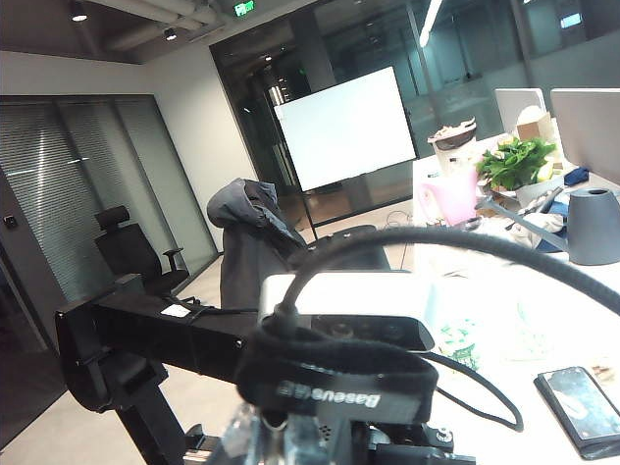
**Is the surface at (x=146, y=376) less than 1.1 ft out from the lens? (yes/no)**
no

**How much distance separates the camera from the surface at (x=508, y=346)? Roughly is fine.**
About 3 ft from the camera.

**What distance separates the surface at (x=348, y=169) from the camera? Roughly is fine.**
About 15 ft from the camera.

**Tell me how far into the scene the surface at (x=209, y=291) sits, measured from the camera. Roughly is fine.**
Somewhere near 15 ft.

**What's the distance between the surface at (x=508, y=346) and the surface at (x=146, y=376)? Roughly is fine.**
Looks like 2 ft.

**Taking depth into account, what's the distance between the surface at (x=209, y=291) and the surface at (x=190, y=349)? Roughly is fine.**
That's roughly 14 ft.

